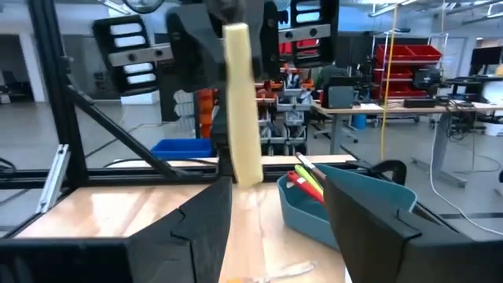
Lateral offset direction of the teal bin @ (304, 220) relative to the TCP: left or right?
right
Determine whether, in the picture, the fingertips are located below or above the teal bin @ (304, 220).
above
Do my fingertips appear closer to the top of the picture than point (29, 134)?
no
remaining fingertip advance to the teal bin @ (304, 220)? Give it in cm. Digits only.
24.1
